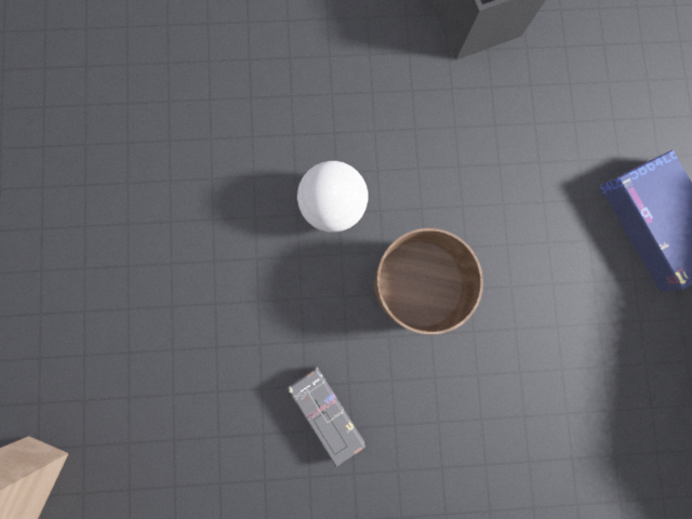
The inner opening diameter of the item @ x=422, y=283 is 2.1 in.
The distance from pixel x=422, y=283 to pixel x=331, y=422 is 3.7 in.
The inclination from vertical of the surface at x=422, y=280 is 90°.
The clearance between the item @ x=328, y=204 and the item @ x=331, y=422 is 3.1 in.
